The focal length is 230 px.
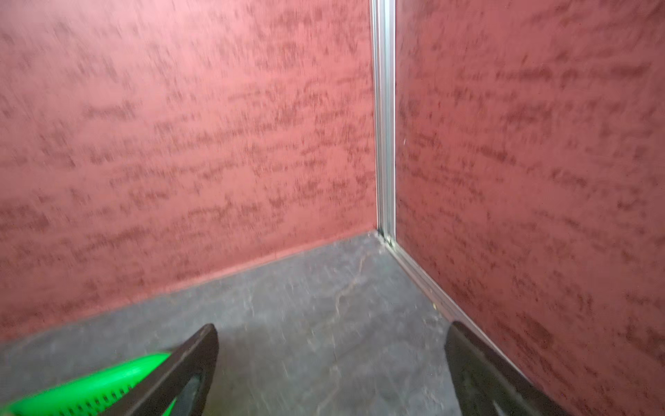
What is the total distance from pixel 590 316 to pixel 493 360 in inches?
10.41

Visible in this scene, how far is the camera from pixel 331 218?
55.4 cm

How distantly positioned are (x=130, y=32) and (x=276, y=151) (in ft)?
0.844

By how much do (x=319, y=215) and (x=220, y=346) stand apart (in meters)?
0.294

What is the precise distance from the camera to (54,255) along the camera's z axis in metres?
0.413

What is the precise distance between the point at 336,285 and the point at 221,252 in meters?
0.261

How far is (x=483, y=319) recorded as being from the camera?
1.181 ft

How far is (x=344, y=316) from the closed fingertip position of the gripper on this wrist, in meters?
0.301

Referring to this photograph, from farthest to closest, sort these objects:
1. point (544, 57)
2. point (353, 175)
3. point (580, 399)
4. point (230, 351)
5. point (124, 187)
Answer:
point (353, 175), point (124, 187), point (230, 351), point (580, 399), point (544, 57)

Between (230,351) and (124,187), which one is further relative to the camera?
(124,187)

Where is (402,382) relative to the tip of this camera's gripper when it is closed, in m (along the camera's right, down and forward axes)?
(0.092, 0.155, 0.188)

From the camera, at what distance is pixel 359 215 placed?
575 mm

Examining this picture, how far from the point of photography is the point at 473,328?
1.220ft

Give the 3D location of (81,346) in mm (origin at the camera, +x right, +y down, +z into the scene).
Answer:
(-415, 226, 390)

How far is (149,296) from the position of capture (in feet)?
1.548

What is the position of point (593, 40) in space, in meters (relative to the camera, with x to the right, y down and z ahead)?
(0.211, -0.121, 0.185)

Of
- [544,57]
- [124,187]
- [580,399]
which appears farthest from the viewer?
[124,187]

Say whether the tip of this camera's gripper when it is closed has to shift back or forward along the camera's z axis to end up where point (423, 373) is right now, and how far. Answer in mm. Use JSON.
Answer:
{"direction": "forward", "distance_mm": 194}

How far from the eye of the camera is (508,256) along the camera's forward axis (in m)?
0.298

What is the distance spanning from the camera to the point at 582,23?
0.189 metres

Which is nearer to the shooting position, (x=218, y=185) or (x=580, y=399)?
(x=580, y=399)

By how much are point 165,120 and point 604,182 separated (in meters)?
0.547

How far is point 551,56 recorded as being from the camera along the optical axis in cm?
21.4

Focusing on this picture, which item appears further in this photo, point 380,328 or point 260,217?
point 260,217

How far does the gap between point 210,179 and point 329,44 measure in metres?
0.317

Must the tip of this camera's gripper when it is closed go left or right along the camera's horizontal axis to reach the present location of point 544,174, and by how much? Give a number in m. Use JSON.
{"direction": "right", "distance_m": 0.224}

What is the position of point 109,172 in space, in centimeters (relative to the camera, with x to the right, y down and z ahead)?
(-36.4, -4.6, 38.8)
